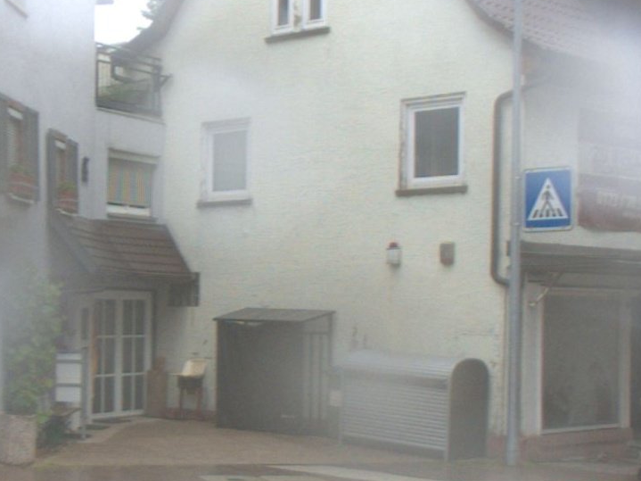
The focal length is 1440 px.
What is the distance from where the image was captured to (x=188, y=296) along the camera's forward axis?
2522 centimetres

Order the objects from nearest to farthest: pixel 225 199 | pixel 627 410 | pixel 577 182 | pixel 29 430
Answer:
pixel 29 430
pixel 577 182
pixel 225 199
pixel 627 410

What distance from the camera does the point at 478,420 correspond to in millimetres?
20420

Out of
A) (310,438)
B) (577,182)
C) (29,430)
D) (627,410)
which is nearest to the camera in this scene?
(29,430)

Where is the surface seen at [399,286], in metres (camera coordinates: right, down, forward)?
(1.18, 0.67, 22.22)

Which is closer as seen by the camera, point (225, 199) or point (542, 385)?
point (542, 385)

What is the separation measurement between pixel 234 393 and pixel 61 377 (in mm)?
3415

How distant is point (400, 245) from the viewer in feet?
72.6

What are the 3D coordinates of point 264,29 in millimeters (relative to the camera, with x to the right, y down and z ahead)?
(-946, -3341, 24221)

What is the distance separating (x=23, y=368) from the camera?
728 inches

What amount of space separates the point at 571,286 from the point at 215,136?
6837mm

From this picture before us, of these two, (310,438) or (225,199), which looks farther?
(225,199)

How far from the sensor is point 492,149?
2118 centimetres

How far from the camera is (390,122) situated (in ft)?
73.7

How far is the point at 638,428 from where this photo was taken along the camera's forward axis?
2297cm

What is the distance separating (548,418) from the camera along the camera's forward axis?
2074cm

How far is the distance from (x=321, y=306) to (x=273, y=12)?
15.5 feet

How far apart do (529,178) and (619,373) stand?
410cm

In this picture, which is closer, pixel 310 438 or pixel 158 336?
pixel 310 438

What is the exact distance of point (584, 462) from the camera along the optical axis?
67.7ft

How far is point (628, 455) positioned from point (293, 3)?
8578mm

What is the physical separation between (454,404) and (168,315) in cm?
688

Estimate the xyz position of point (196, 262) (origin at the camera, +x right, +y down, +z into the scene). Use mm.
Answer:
(-2154, 370, 25044)
